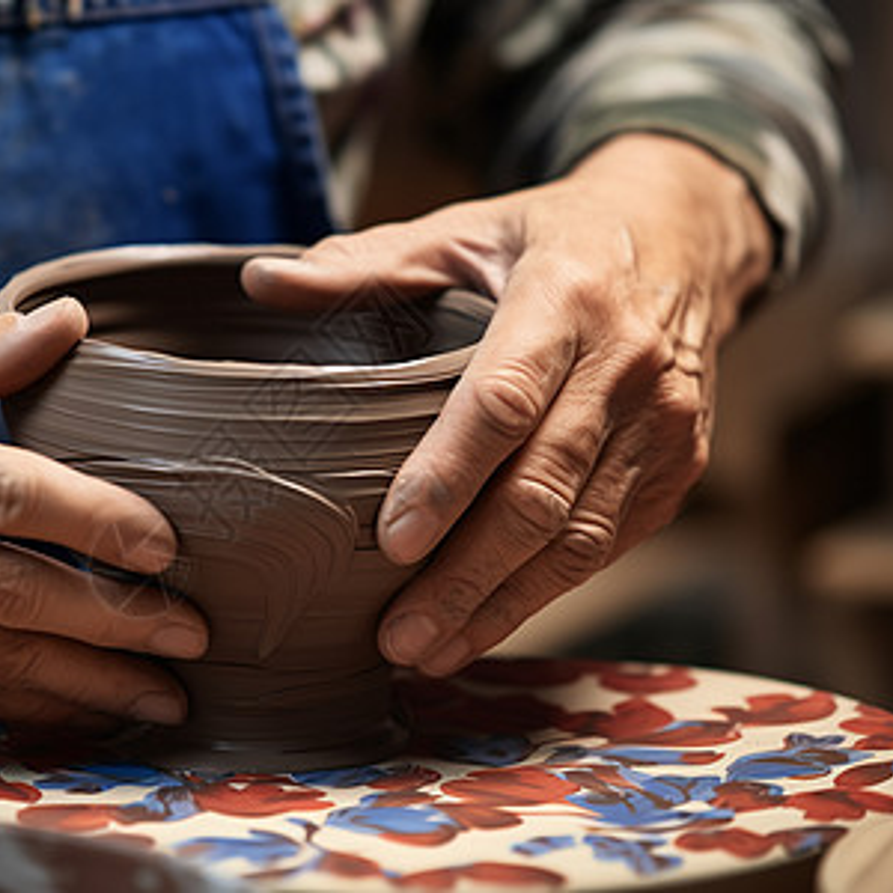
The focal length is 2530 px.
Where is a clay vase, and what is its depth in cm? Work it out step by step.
Location: (251, 483)
Edges: (186, 251), (334, 763)
Size in pixels = sqrt((334 - 186)^2 + (763 - 251)^2) = 533 px
True size ≈ 16.0 cm
Depth = focal length * true size / size in pixels = 2530 * 16.0 / 533 = 75.9 cm
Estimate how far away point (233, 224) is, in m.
1.041
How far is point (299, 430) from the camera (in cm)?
73.1
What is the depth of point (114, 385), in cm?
74.5
